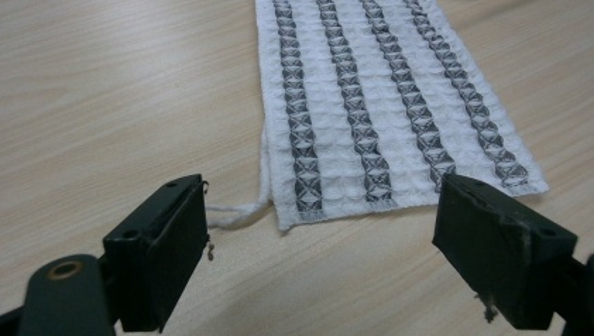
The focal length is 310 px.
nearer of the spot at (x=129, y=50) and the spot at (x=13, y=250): The spot at (x=13, y=250).
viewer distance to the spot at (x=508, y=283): 0.066 m.
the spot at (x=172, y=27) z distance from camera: 0.220 m.
